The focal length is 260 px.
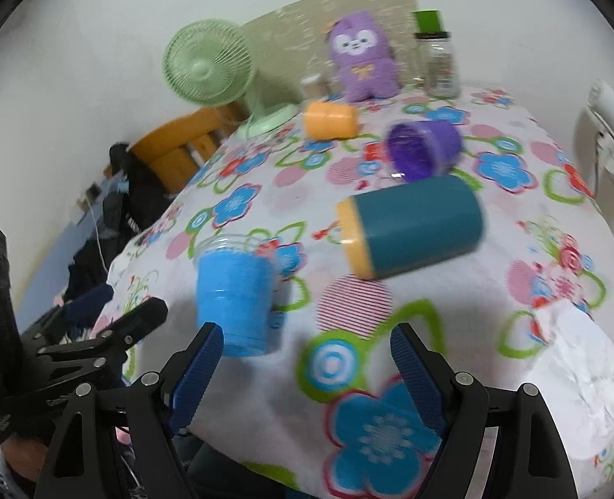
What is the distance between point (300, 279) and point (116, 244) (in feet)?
3.15

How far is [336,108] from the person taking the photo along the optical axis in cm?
34.7

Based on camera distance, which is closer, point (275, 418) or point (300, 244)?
point (275, 418)

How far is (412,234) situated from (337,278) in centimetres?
7.8

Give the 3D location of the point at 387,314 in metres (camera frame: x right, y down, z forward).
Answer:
(0.059, 0.048, 0.178)

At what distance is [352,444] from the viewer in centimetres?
12.5

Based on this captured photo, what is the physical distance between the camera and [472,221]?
152 mm

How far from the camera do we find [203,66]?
0.39 metres

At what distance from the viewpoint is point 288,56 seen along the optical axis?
52.6 cm

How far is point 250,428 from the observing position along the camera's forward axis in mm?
153

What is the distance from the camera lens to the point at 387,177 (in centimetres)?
28.0

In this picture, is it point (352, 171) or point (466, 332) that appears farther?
point (352, 171)

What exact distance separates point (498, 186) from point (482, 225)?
4.32 inches

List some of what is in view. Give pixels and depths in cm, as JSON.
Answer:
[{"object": "tablecloth", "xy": [453, 306], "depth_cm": 16.0}, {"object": "blue cup", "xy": [234, 300], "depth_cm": 17.3}, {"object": "teal cup", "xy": [412, 225], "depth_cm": 16.1}]

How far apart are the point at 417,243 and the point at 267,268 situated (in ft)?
0.37

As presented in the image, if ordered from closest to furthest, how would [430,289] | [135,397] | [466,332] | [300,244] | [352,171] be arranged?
[135,397] < [466,332] < [430,289] < [300,244] < [352,171]

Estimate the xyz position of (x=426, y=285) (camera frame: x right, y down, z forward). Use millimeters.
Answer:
(92, 27, 180)

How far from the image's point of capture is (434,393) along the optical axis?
0.07m
